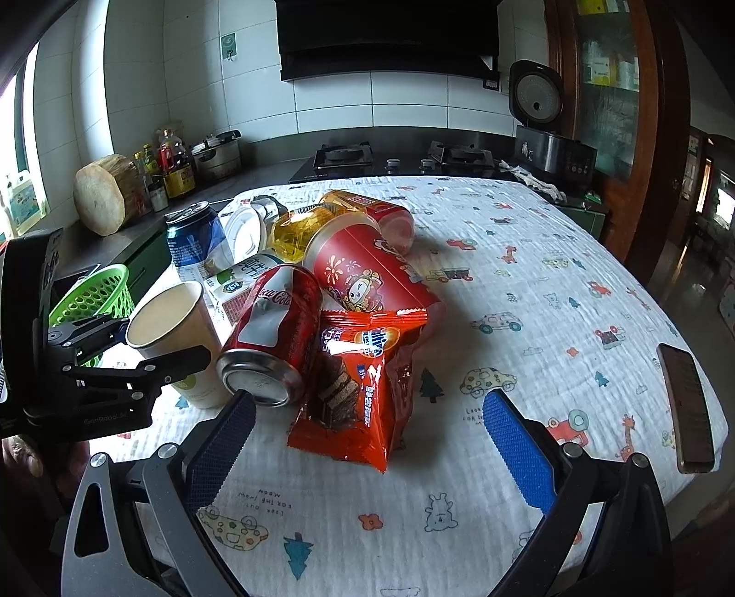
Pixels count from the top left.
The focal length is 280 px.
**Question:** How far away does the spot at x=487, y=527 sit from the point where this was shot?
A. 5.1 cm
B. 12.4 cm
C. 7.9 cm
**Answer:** B

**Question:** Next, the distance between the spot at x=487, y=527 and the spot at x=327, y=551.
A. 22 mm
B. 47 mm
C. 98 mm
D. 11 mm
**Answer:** C

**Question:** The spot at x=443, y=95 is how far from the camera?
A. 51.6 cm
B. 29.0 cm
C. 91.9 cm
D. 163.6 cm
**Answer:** C

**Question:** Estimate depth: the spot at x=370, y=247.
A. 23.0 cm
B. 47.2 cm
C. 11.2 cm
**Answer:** A

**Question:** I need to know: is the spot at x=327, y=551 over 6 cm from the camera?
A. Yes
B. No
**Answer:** A

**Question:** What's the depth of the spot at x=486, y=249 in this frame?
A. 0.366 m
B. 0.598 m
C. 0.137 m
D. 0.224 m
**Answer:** A

